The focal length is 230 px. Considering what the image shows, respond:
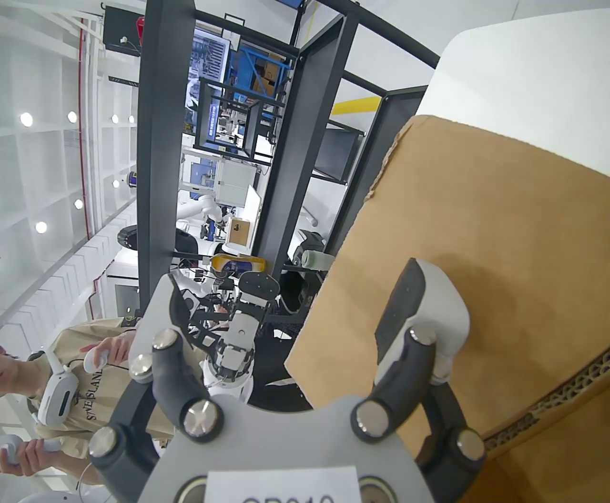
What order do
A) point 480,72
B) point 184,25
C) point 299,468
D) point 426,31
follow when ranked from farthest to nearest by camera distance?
point 426,31 → point 184,25 → point 480,72 → point 299,468

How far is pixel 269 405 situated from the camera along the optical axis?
0.821m

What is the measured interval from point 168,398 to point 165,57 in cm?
59.7

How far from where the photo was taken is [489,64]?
0.261m

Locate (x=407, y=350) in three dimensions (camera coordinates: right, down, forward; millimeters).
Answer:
(32, 29, 67)

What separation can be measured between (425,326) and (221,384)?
0.362 meters

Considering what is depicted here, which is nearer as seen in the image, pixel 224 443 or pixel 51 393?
pixel 224 443

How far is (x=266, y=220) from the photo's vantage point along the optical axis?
85.1 cm

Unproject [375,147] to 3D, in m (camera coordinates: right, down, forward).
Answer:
(0.298, -0.407, 0.879)

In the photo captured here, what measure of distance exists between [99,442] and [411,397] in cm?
8.7

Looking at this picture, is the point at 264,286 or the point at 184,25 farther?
the point at 184,25

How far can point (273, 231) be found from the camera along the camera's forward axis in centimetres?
74.0

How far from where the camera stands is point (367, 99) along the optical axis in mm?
1612

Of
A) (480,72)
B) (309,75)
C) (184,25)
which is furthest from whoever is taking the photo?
(309,75)

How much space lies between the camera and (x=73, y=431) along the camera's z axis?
25.19 inches

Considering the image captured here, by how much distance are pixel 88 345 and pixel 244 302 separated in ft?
2.491

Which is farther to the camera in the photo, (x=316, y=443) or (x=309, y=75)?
(x=309, y=75)

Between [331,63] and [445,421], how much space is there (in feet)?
2.037

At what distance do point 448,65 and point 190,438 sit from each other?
1.621 feet

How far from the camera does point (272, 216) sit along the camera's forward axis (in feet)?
2.520

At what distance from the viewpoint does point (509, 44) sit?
236mm

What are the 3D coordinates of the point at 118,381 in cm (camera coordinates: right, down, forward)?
(-55.9, 39.8, 69.7)

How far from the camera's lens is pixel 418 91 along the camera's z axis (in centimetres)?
67.5
